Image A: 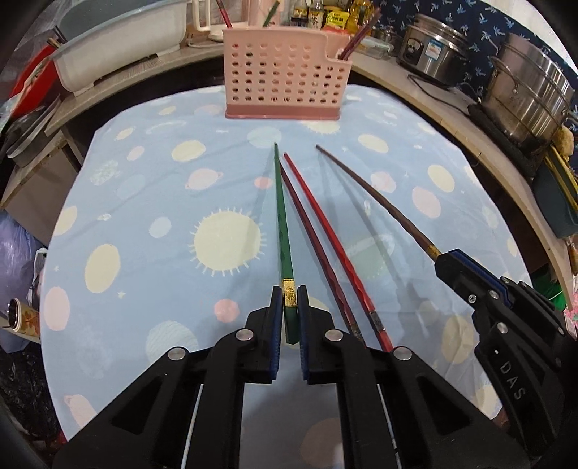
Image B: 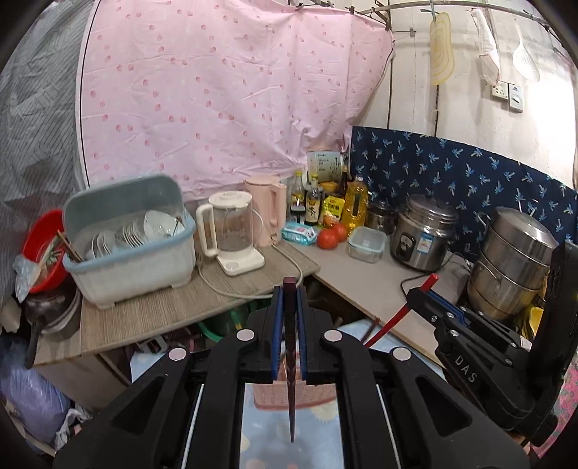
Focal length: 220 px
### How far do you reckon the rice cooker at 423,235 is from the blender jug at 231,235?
approximately 0.66 metres

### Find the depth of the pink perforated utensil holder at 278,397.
approximately 0.33 metres

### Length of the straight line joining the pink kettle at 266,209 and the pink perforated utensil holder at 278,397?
approximately 0.59 metres

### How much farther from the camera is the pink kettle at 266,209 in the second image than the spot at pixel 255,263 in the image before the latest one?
0.59 metres

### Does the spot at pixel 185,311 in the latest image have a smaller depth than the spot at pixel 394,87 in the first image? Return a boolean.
false

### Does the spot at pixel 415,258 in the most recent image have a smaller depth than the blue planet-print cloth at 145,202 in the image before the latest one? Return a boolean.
false

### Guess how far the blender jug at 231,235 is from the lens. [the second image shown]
approximately 0.68 metres

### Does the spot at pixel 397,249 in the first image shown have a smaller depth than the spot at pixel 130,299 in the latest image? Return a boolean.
true

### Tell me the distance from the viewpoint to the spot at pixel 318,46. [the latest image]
approximately 0.77 metres

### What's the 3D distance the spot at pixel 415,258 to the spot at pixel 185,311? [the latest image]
approximately 0.80 metres

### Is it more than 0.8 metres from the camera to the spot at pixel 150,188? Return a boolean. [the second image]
false

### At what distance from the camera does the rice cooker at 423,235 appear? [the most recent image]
approximately 0.70 metres

